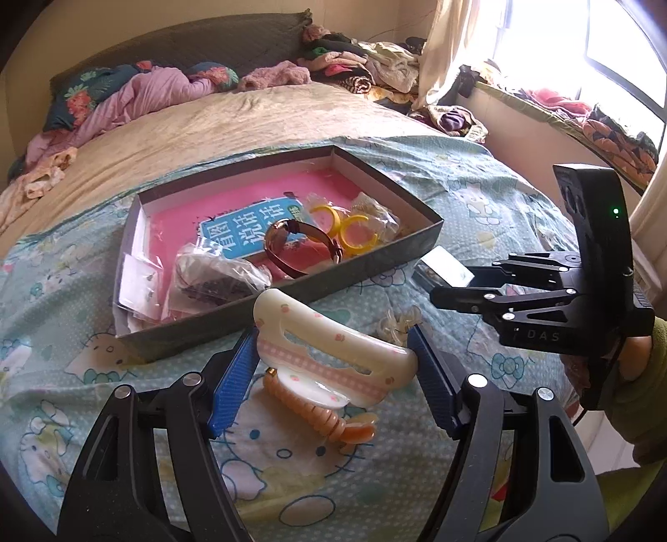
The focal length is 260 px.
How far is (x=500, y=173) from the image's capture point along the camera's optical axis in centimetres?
45.8

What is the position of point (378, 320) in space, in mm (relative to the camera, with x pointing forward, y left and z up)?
(203, -37, -44)

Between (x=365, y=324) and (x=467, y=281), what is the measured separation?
0.090m

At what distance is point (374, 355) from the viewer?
3.90 inches

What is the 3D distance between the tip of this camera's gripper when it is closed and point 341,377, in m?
0.033

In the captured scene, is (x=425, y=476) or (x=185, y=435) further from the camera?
(x=425, y=476)

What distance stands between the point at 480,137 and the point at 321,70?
111.8 cm

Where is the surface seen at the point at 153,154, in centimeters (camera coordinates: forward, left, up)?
(44.4, 41.4, 25.6)

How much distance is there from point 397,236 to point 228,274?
18.1cm

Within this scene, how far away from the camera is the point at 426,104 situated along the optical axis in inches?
55.82

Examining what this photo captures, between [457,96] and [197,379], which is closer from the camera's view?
[197,379]

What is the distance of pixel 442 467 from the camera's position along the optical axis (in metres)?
0.124

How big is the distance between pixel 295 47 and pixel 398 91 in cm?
87.9

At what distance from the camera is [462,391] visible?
0.069 metres

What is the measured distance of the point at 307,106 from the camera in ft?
2.491

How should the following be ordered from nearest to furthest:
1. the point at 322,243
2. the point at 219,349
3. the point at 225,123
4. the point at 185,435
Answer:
the point at 185,435, the point at 219,349, the point at 322,243, the point at 225,123

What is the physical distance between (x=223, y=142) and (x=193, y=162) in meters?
0.107

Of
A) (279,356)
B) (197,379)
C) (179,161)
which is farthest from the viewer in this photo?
(179,161)

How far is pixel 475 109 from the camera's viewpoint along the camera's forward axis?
1438 mm

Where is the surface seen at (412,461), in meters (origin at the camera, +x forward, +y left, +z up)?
(0.127, -0.053, -0.129)

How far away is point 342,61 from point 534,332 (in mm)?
1768

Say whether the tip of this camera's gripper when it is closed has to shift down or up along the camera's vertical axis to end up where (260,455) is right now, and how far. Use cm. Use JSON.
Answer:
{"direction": "down", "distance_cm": 8.6}

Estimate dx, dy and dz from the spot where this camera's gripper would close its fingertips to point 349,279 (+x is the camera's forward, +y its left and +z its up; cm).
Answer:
(8.1, -1.4, 2.3)

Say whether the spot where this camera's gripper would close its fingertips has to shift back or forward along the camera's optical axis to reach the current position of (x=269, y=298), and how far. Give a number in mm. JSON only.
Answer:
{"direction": "back", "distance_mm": 24}

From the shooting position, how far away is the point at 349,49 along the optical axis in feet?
4.413

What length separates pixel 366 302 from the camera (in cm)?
21.1

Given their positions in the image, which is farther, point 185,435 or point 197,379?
point 197,379
